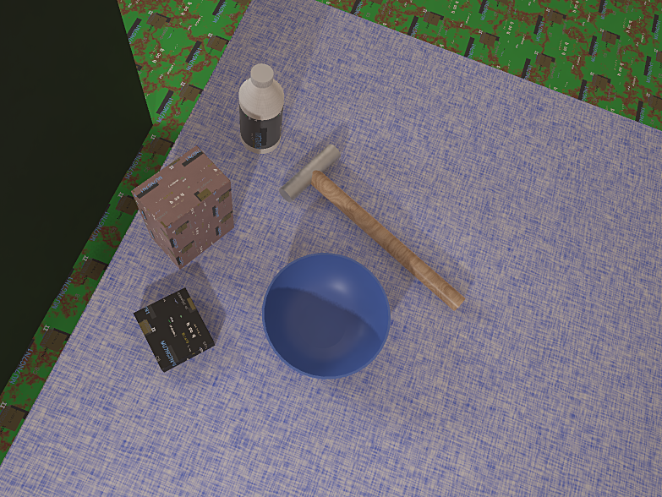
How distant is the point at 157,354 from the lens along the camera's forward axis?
30.21 inches

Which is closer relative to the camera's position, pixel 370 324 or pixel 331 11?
pixel 370 324

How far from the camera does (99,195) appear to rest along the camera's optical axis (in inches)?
59.85

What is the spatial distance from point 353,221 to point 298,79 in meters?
0.27

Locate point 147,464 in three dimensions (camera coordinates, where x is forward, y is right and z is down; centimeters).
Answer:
(74.5, -23.1, 27.2)

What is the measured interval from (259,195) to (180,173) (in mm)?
186

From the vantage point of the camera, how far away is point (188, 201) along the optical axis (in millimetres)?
712

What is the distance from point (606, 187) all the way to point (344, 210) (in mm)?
447

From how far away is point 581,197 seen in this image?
3.161 ft

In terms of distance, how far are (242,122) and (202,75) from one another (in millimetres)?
1004

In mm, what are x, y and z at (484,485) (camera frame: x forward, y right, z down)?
(786, 205, 316)

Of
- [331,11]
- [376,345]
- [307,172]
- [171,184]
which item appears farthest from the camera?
[331,11]

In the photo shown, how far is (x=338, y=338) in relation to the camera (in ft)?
2.71

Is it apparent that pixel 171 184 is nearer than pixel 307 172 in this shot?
Yes

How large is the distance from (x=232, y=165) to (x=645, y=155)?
2.287 feet

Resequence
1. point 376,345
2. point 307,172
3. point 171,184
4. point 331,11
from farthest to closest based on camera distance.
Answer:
point 331,11, point 307,172, point 376,345, point 171,184

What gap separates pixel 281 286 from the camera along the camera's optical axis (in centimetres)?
81.1

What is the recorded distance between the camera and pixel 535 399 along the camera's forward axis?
32.90 inches

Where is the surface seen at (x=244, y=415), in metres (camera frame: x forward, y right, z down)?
(0.780, -0.114, 0.220)

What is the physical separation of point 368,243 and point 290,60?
0.34m

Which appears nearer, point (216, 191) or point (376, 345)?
point (216, 191)

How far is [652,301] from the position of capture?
0.91 m

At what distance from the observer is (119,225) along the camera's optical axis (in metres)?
1.58
